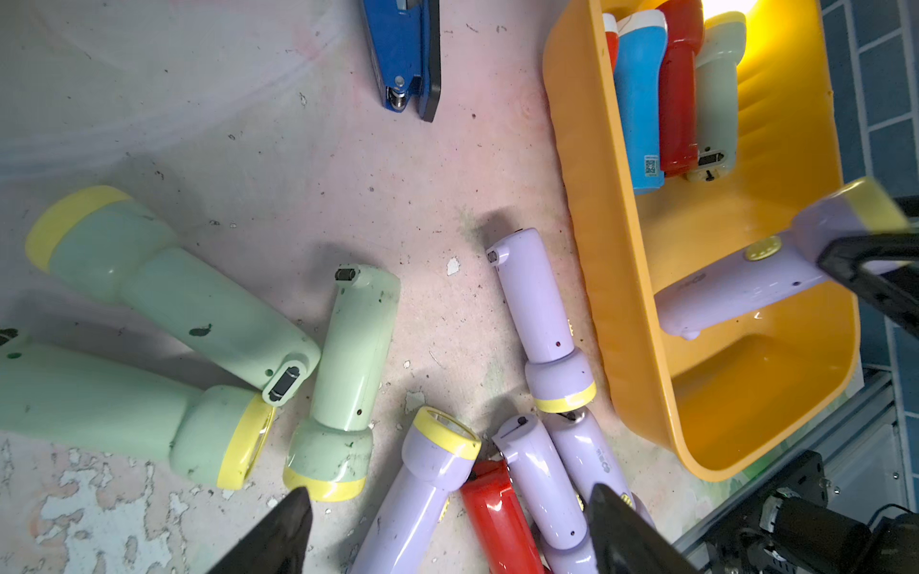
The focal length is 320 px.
what sideways move puts the gripper in line with the lilac flashlight located at (560, 377) (m)?
right: 0.08 m
What distance is the dark blue stapler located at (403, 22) from the robot's fingertips (m)?
0.23 m
Is 0.3 m more than the distance from the fingertips to the red flashlight located at (489, 499)? Return a boolean.
true
If the hand keeps moving straight where it points, how far until the fingertips are level with the lilac flashlight located at (560, 377) (m)?
0.11 m
